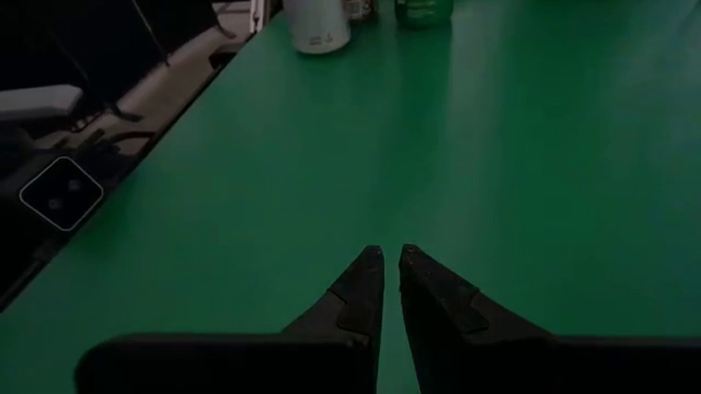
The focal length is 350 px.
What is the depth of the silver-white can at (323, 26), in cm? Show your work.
Actual size ≈ 6.2 cm
Edges: (289, 26), (348, 26)
Apparent size = 348 - 289 = 59 px
Depth = focal length · actual size / apparent size = 350 · 6.2 / 59 = 36.8 cm
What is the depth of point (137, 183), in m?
0.295
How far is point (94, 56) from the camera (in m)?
1.934
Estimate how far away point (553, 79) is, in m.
0.304
